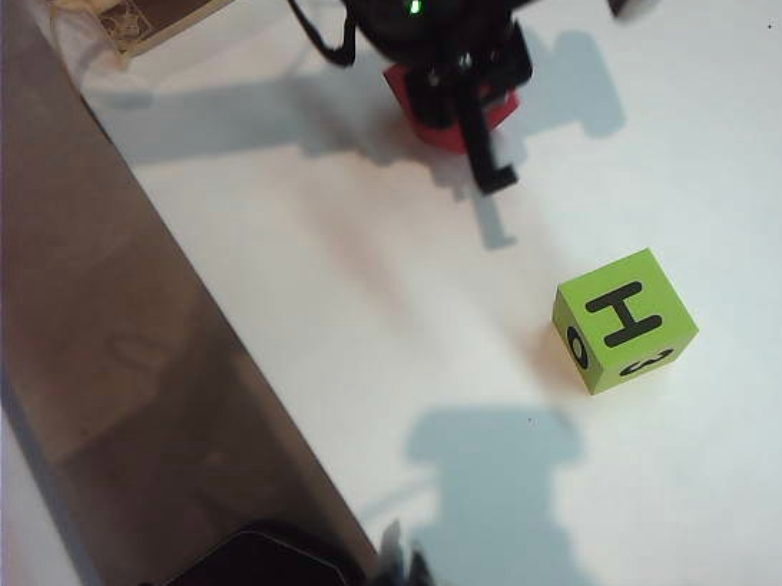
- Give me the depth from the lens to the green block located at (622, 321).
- Around 321 millimetres
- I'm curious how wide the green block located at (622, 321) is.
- Around 62 millimetres
